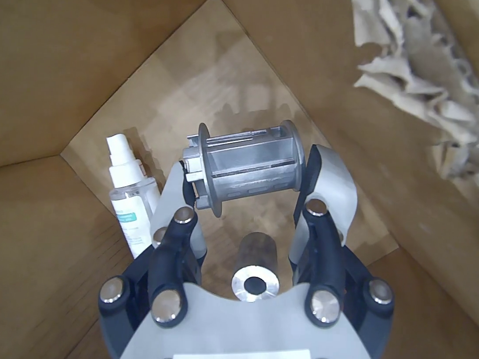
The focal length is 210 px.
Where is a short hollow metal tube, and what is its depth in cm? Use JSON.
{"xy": [258, 261], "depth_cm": 16.9}
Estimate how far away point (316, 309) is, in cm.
6.0
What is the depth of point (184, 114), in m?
0.20
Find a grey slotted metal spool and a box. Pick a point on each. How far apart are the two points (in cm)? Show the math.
Grey slotted metal spool: pixel (247, 168), depth ≈ 11.0 cm
Box: pixel (91, 7), depth ≈ 10.8 cm
Gap across the image ≈ 12.1 cm
Depth gap = 11.0 - 10.8 = 0.2 cm
Total distance = sqrt(gap across the image^2 + depth gap^2) = sqrt(12.1^2 + 0.2^2) = 12.1 cm
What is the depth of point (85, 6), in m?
0.11
